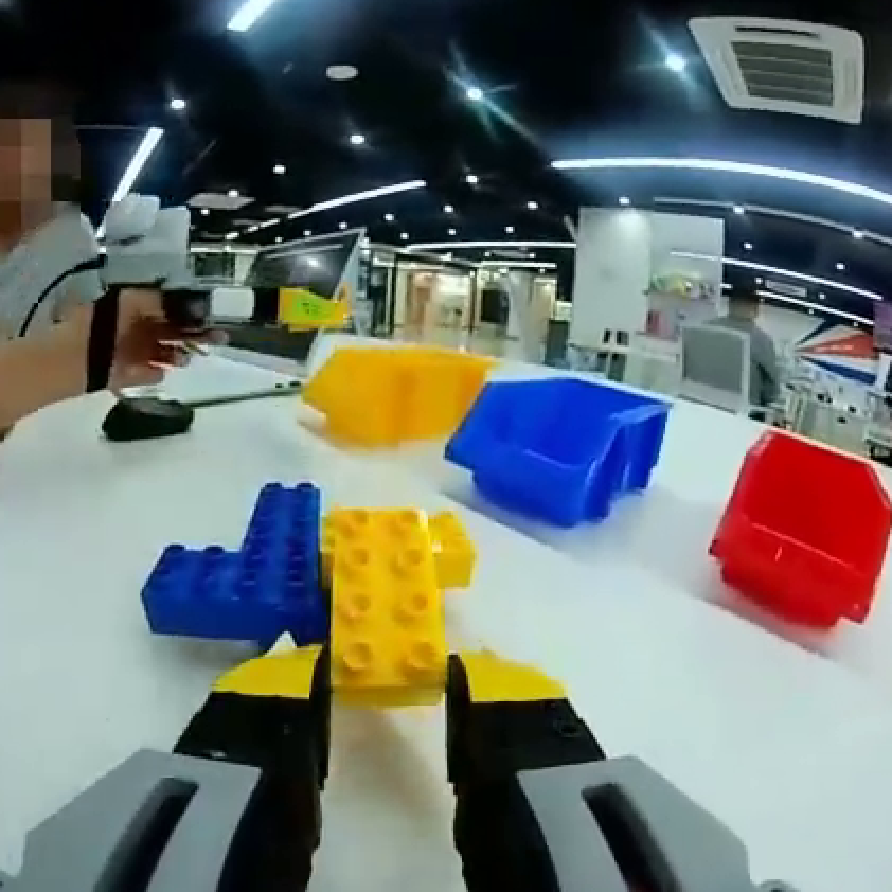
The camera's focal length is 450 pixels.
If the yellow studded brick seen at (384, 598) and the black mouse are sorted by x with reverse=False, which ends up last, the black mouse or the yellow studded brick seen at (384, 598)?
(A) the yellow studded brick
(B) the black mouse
(A) the yellow studded brick
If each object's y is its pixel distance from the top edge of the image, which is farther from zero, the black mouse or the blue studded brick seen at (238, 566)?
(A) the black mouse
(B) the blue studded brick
(B) the blue studded brick
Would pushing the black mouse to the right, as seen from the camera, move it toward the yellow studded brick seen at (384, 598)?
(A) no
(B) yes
(B) yes
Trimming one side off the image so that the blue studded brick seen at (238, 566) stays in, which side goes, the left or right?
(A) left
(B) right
(B) right
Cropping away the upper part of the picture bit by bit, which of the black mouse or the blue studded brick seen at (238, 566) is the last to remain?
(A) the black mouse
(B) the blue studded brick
(B) the blue studded brick
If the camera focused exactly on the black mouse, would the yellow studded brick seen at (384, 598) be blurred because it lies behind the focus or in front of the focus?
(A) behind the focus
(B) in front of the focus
(B) in front of the focus
